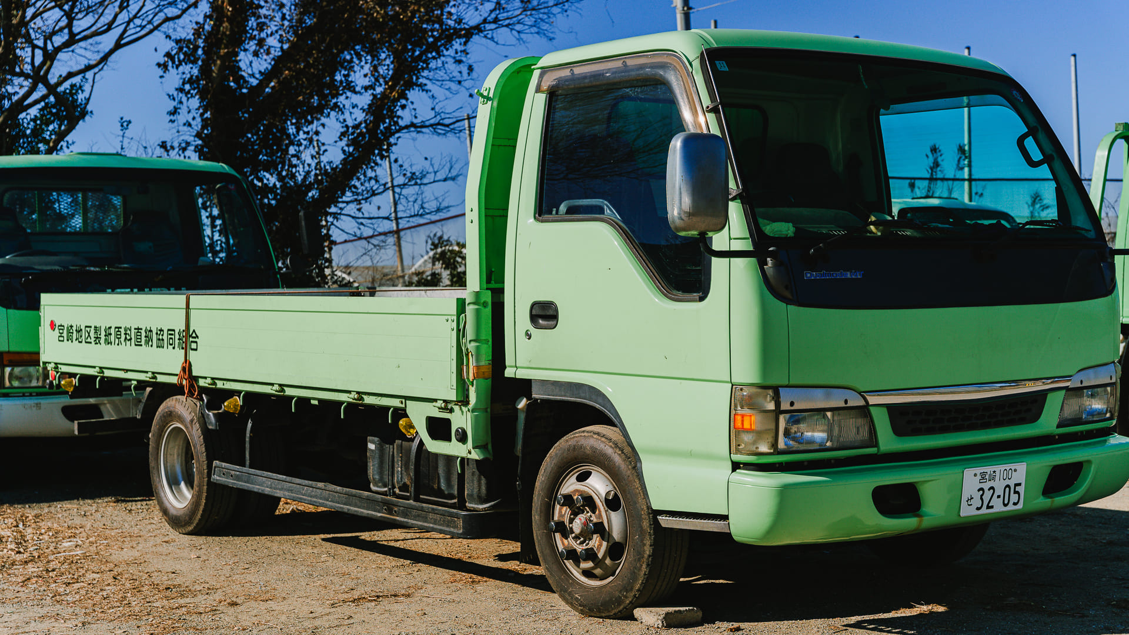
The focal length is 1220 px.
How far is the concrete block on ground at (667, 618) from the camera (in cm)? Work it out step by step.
Edges: (634, 616), (702, 615)
Physical span: about 27.5 cm
Span in the image = sqrt((702 - 634)^2 + (616 - 615)^2) = 68 px
Distance from the camera = focal length * physical span / span in the image = 1220 * 27.5 / 68 = 493.4 cm
